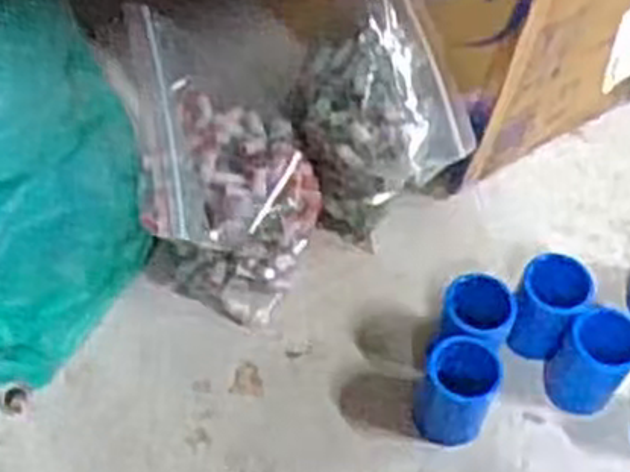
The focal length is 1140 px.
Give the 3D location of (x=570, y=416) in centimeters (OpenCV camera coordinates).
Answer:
(14.1, 10.0, 63.1)

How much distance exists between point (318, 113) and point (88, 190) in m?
0.131

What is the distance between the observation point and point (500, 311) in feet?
1.987

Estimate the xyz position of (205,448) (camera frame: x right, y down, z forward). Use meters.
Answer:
(-0.058, 0.113, 0.599)

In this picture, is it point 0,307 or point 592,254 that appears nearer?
point 0,307

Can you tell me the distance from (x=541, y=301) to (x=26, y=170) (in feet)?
0.922

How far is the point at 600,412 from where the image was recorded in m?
0.633

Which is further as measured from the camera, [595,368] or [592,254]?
[592,254]

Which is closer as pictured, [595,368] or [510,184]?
[595,368]

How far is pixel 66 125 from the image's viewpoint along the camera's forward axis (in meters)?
0.615

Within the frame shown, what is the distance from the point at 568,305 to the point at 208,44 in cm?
29.5

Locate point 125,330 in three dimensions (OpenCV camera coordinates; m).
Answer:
(-0.105, 0.052, 0.625)

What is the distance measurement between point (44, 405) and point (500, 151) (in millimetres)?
309

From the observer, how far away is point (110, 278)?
62.7 centimetres

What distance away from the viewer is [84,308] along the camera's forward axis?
618 mm

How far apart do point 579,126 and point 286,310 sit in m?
0.239

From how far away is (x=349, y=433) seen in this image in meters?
0.614

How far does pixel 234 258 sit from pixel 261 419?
0.090 m

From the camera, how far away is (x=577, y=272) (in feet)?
2.009

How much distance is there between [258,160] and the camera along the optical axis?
0.610m

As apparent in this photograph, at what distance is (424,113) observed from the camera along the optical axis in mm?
613
